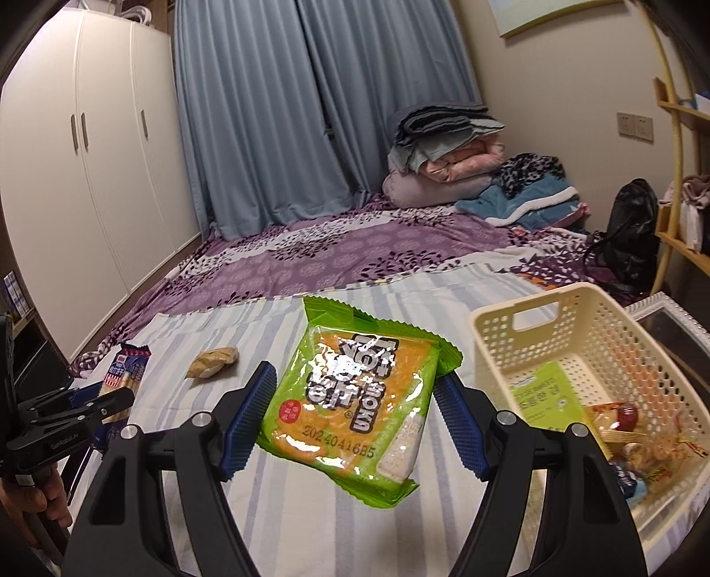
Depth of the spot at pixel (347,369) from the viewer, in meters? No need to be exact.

0.10

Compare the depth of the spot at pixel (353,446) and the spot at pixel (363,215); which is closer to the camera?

spot at pixel (353,446)

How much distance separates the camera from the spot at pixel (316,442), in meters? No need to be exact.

0.08

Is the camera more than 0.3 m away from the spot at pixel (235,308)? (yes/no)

Yes.

